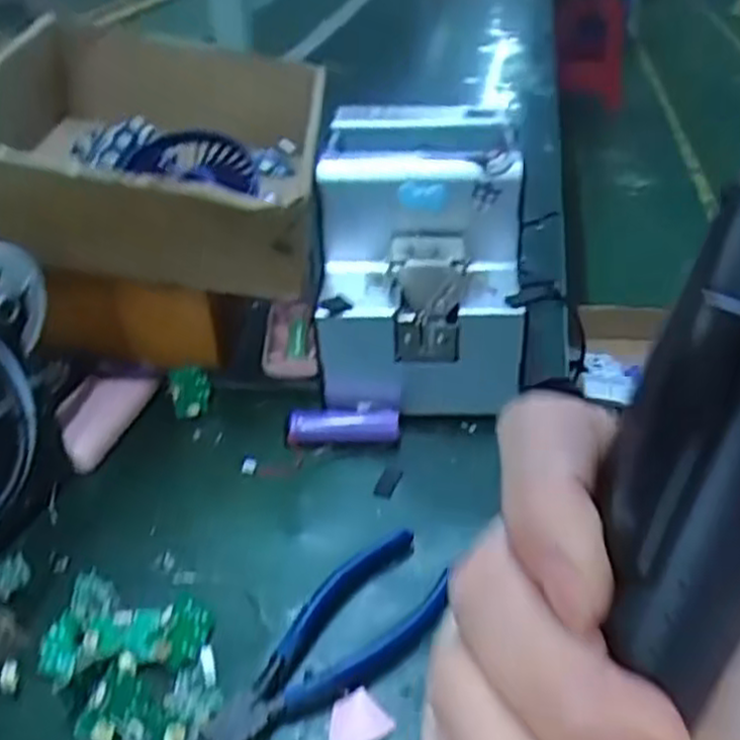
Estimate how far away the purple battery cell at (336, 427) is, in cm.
47.1
